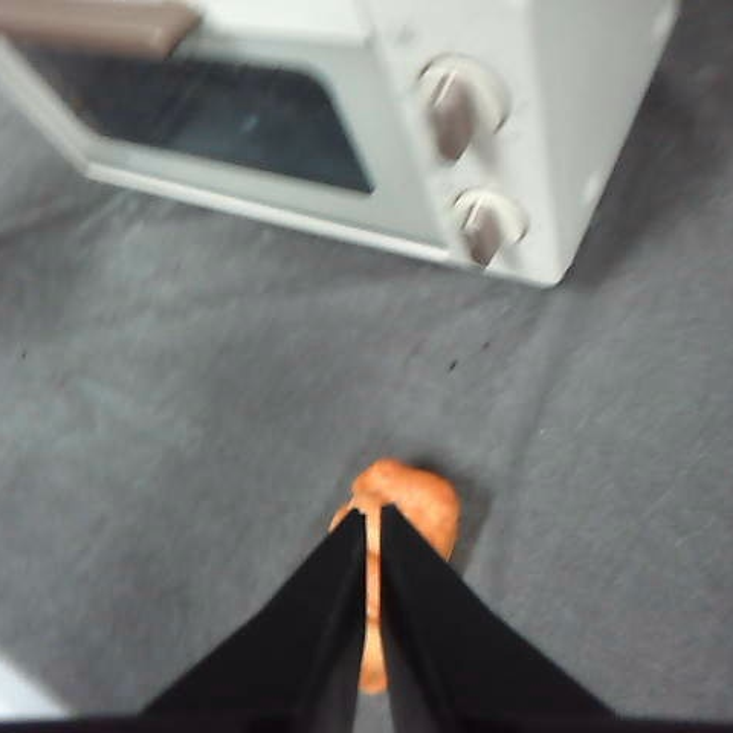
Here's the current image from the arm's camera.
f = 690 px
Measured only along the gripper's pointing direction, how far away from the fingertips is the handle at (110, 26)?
22cm
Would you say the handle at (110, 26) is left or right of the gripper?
Left
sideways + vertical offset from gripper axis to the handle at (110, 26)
11cm to the left and 10cm up
